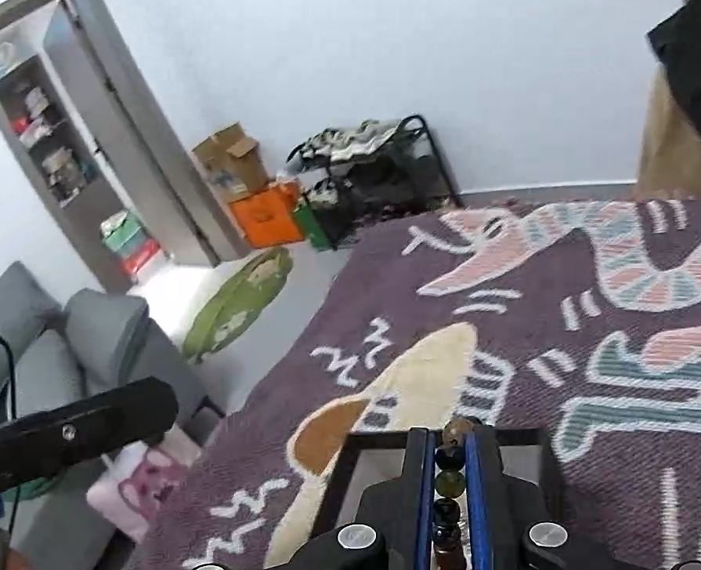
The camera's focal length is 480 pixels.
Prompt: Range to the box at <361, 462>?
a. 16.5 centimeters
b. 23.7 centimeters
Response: b.

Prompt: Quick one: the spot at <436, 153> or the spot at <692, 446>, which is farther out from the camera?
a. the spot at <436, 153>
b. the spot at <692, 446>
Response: a.

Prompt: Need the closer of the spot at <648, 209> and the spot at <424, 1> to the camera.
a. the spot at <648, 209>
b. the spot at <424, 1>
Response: a.

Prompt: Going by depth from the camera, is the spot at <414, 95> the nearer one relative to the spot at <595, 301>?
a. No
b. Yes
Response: a.

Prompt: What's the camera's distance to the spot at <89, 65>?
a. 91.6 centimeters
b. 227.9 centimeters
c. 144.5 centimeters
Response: b.

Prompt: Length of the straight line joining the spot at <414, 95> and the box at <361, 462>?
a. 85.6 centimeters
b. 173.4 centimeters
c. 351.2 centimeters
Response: b.

